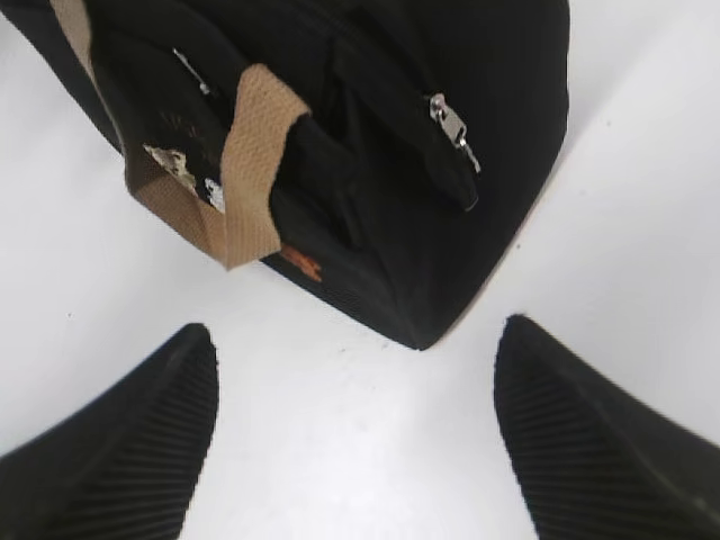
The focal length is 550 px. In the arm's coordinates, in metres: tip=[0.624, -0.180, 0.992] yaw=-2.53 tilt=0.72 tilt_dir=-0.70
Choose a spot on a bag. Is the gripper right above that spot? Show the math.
Bag: pixel (361, 145)
Going straight down, the gripper lands at: (432, 388)
Offset right in the picture ≈ -0.012 m
Offset up in the picture ≈ 0.088 m
Picture right, in the arm's axes = (cos(yaw), sin(yaw)) = (cos(-2.53), sin(-2.53)) = (-0.819, -0.574)
Picture up, in the arm's axes = (-sin(yaw), cos(yaw)) = (0.574, -0.819)
Move = offset right × picture right + offset up × picture up = -0.012 × (-0.819, -0.574) + 0.088 × (0.574, -0.819) = (0.060, -0.065) m
Goal = tip + move = (0.624, -0.180) + (0.060, -0.065) = (0.684, -0.245) m
Distance to move = √(0.060² + (-0.065)²) = 0.088 m
Lined up (within 0.02 m)? 0.088 ≥ 0.02, so no
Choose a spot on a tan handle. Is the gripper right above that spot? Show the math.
Tan handle: pixel (239, 236)
Going straight down, the gripper lands at: (432, 388)
Offset right in the picture ≈ -0.088 m
Offset up in the picture ≈ 0.074 m
Picture right, in the arm's axes = (cos(yaw), sin(yaw)) = (cos(-2.53), sin(-2.53)) = (-0.819, -0.574)
Picture up, in the arm's axes = (-sin(yaw), cos(yaw)) = (0.574, -0.819)
Move = offset right × picture right + offset up × picture up = -0.088 × (-0.819, -0.574) + 0.074 × (0.574, -0.819) = (0.115, -0.010) m
Goal = tip + move = (0.624, -0.180) + (0.115, -0.010) = (0.739, -0.190) m
Distance to move = √(0.115² + (-0.010)²) = 0.115 m
Lined up (within 0.02 m)? 0.115 ≥ 0.02, so no
